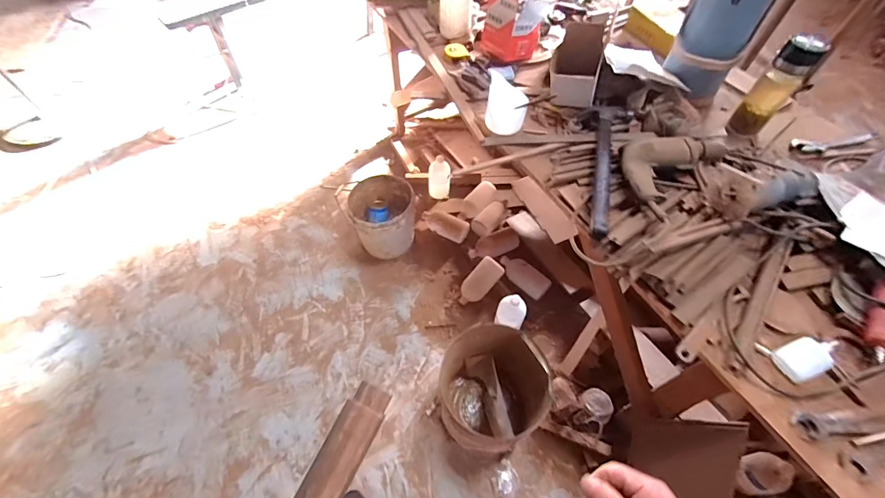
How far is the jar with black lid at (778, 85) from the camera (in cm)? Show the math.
Edge pixels: (818, 35), (739, 137)
True size ~ 30.4 cm
Size in pixels = sqrt((818 - 739)**2 + (137 - 35)**2) = 129 px
Focal length ~ 380 px
Depth = focal length * true size / size in pixels = 380 * 30.4 / 129 = 89.6 cm
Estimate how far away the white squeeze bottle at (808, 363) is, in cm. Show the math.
Edge pixels: (780, 371), (838, 341)
True size ~ 11.1 cm
Size in pixels = sqrt((838 - 780)**2 + (371 - 341)**2) = 65 px
Depth = focal length * true size / size in pixels = 380 * 11.1 / 65 = 64.9 cm
